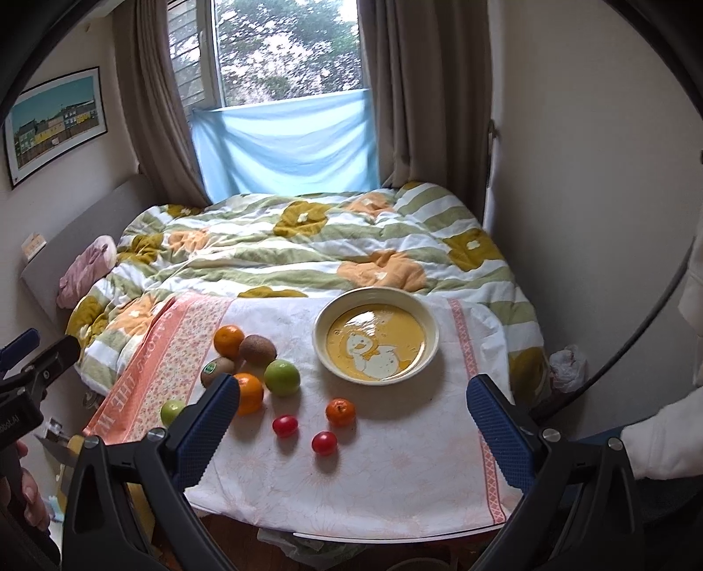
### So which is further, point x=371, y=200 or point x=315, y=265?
point x=371, y=200

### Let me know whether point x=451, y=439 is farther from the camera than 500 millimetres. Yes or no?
no

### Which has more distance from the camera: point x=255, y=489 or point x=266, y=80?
point x=266, y=80

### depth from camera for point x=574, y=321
652 millimetres

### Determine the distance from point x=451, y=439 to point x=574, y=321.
697 millimetres

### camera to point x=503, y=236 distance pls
1163 millimetres

